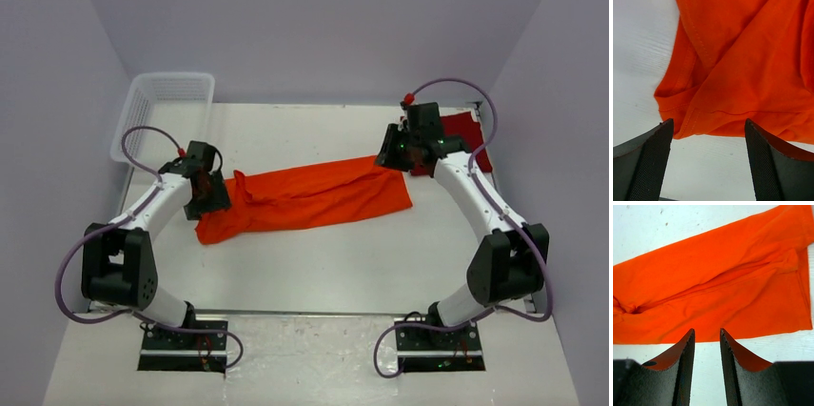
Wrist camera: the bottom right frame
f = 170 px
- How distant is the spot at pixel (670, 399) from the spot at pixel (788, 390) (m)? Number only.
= 0.047
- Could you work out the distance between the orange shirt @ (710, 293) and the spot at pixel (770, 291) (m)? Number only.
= 0.110
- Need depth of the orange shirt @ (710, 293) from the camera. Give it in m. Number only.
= 0.320
